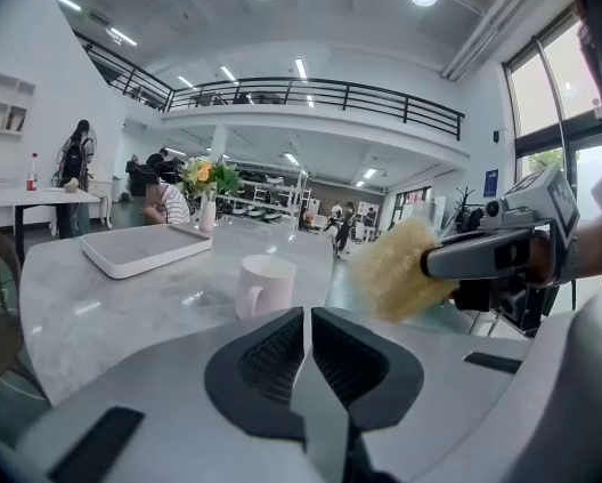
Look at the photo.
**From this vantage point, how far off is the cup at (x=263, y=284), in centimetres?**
Roughly 22.4 cm from the viewpoint.

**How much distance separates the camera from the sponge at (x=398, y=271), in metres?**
Estimated at 0.138 m.

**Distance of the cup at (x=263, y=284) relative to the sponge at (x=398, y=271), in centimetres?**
Roughly 16.2 cm.

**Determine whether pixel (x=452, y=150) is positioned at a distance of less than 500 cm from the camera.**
Yep.

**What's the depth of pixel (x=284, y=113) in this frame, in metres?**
Maybe 2.765 m.

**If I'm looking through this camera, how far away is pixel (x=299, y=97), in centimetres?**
That's 287.9 cm.

